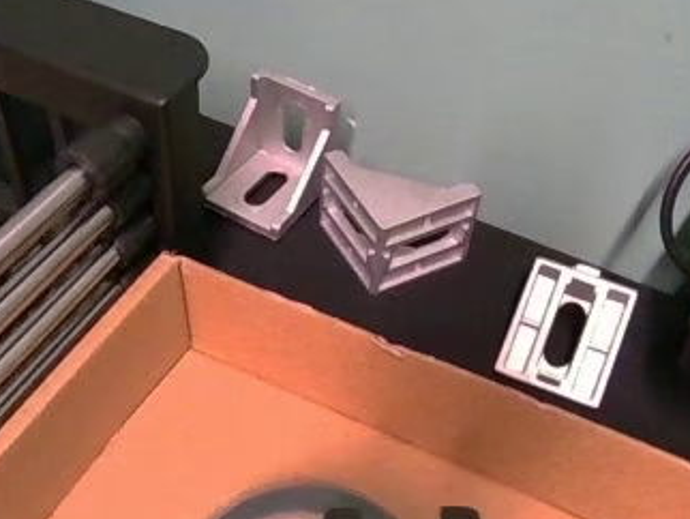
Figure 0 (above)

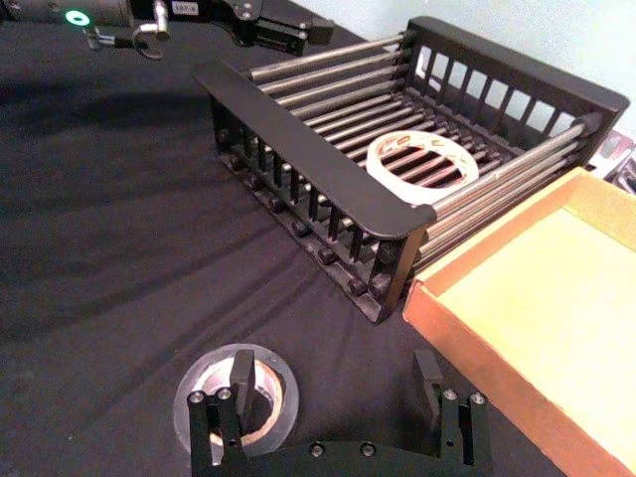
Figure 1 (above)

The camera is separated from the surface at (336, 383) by 221 millimetres.
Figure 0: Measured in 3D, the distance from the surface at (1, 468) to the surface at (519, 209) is 204 millimetres.
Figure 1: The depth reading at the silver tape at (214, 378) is 194 millimetres.
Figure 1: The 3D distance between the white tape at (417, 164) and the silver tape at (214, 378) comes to 260 millimetres.
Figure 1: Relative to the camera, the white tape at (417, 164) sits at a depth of 360 millimetres.
